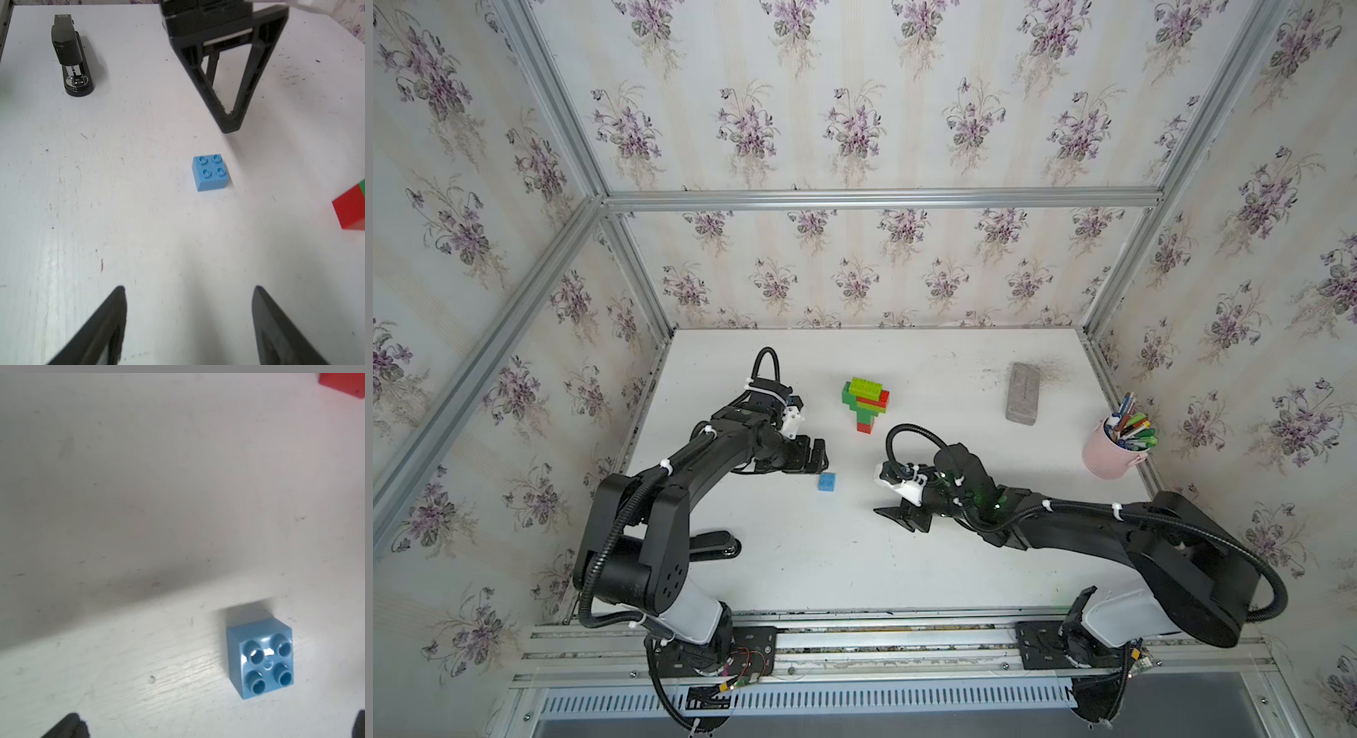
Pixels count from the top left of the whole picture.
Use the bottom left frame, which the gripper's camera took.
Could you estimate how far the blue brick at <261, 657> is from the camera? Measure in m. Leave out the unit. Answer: 0.134
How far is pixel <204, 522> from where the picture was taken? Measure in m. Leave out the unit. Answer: 0.142
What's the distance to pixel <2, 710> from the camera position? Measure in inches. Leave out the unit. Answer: 5.3
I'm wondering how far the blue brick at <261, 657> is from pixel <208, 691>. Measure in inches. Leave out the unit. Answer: 1.6
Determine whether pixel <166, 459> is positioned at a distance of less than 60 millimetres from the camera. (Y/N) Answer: N
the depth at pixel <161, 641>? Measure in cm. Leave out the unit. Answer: 14.5
